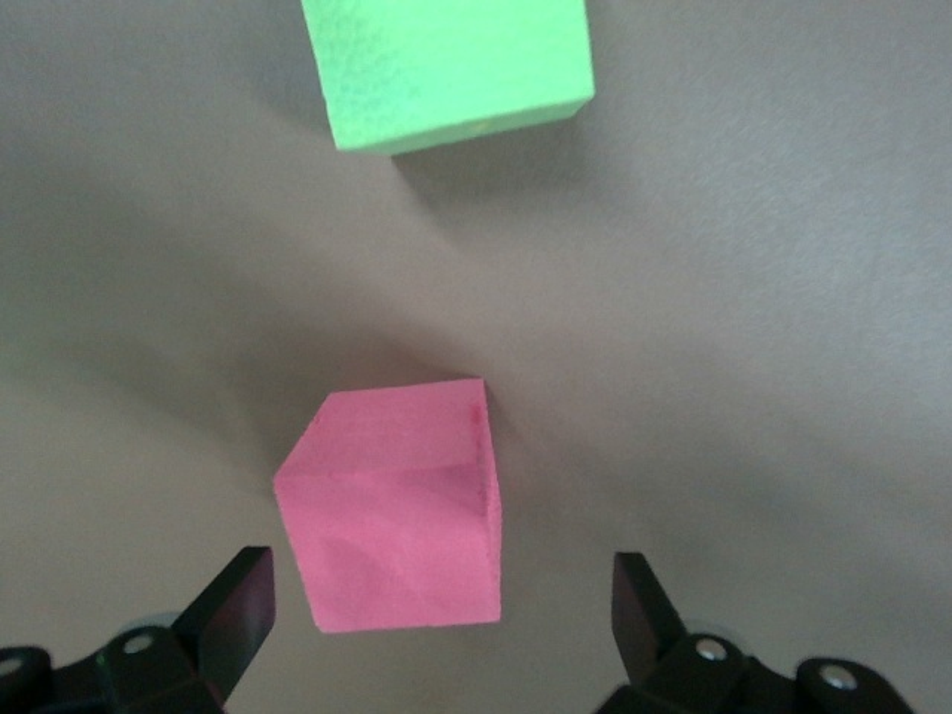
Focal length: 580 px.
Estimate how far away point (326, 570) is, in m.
0.169
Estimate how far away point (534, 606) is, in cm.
25.1
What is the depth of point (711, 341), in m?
0.206
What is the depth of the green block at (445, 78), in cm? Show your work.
Physical span ≈ 6.0 cm
Edge pixels: (319, 78), (594, 78)
Span in pixels = 594 − 319 = 275 px
Distance = focal length × physical span ÷ span in pixels = 580 × 6.0 ÷ 275 = 12.7 cm
